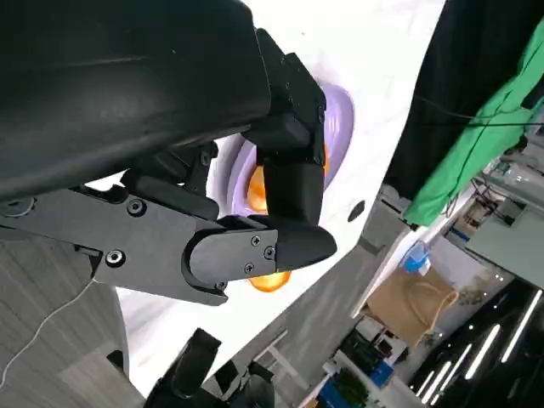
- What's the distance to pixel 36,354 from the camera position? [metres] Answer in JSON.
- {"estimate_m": 1.32}
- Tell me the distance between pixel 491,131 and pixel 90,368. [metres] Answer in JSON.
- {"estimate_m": 1.92}
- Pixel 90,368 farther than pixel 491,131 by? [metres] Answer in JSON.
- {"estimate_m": 0.83}
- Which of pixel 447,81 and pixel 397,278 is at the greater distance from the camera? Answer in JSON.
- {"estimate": "pixel 397,278"}
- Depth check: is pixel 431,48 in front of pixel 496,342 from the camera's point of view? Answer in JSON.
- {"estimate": true}
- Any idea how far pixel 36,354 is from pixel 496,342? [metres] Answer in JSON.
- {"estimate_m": 5.77}
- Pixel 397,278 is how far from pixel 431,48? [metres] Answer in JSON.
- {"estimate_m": 0.94}
